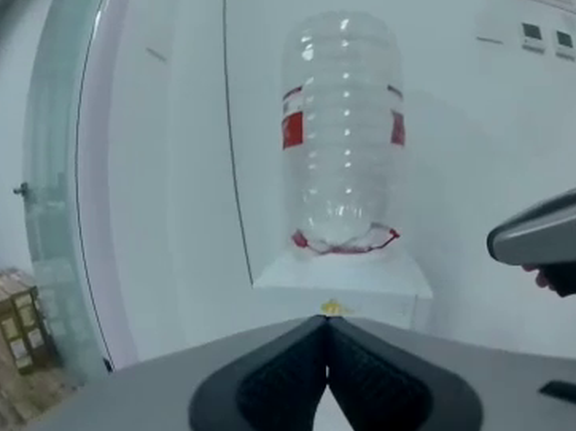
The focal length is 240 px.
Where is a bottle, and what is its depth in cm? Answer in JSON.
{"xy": [342, 118], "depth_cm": 39.3}
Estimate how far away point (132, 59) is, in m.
0.529
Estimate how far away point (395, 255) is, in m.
0.477
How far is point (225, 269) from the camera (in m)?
0.701
